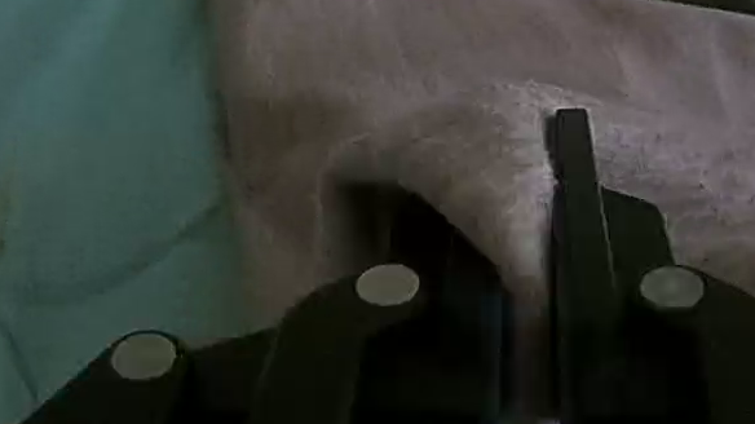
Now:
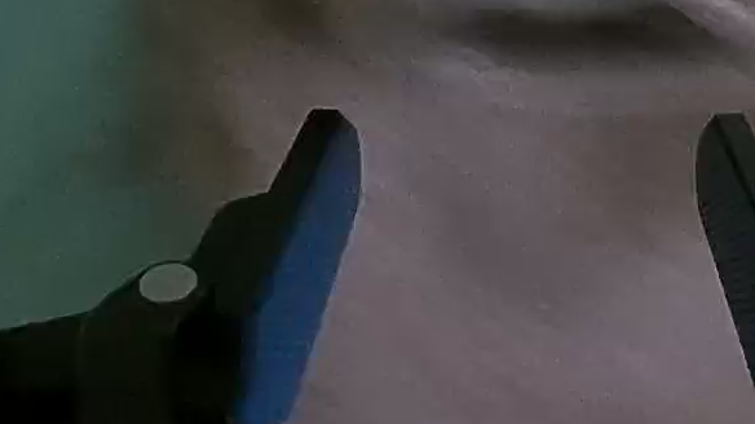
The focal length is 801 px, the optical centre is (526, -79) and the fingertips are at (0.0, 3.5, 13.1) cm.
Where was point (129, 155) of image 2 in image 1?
[219, 230]
